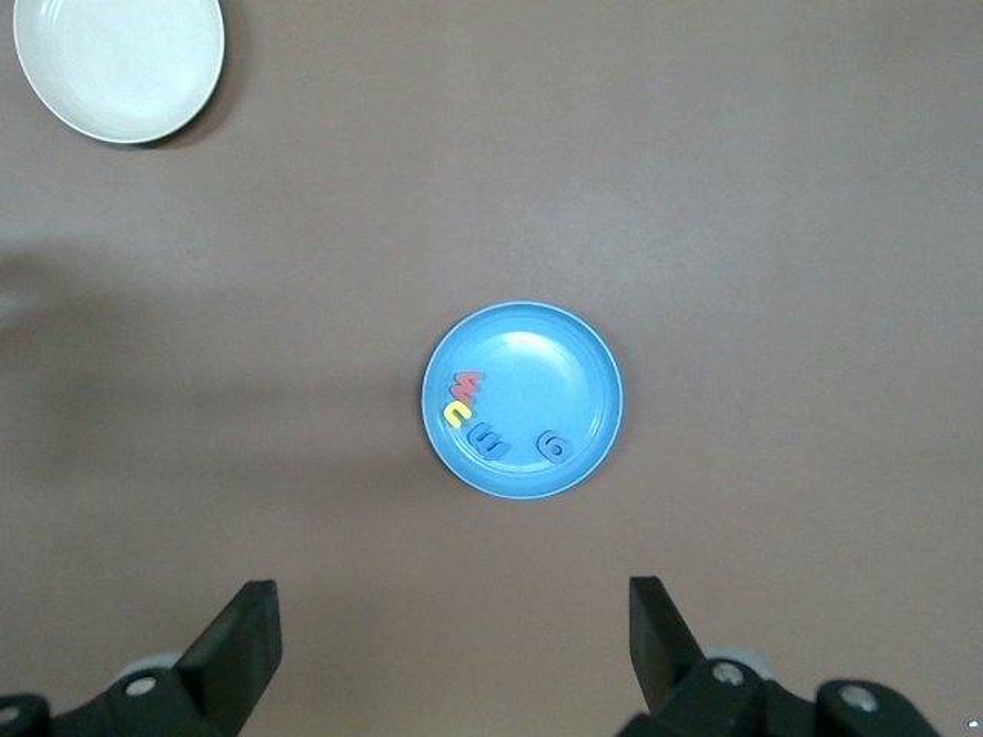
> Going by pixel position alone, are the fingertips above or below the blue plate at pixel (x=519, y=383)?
Below
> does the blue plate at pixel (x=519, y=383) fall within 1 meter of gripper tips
Yes
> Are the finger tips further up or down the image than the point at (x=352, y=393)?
Down
